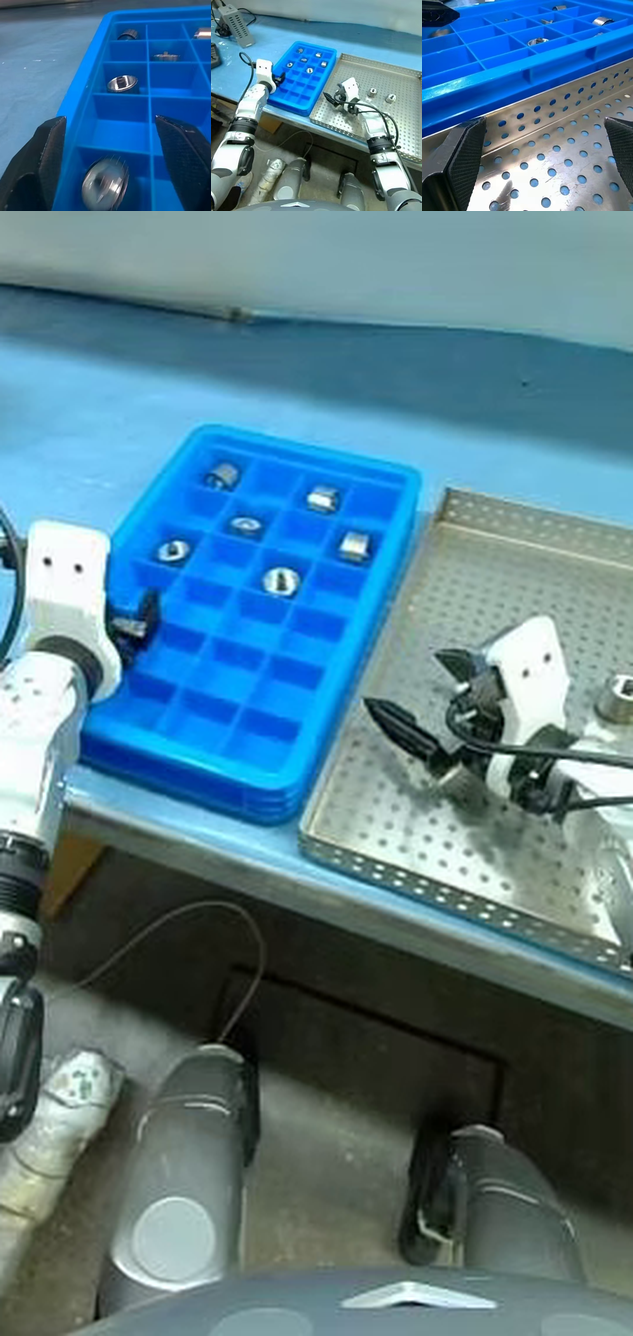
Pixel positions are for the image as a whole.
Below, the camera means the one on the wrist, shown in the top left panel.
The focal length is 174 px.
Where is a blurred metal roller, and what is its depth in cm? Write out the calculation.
Position in the image: (105, 183)
Edge pixels: (84, 179), (125, 191)
Apparent span = sqrt((125 - 84)^2 + (191 - 179)^2) = 43 px
Actual span: about 2.6 cm
Depth = focal length * actual span / apparent span = 174 * 2.6 / 43 = 10.5 cm
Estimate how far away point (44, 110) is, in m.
0.205
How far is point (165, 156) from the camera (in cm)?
9.1
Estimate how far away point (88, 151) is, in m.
0.120
